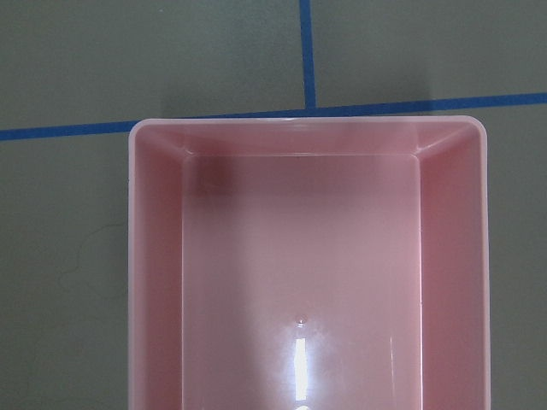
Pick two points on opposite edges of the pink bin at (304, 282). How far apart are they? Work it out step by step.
Actual span ≈ 24.8 cm
Edge pixels: (129, 263), (488, 263)
Span in the image = 488 − 129 = 359 px
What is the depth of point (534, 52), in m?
0.372
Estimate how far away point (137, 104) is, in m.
0.382
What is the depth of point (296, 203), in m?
0.373
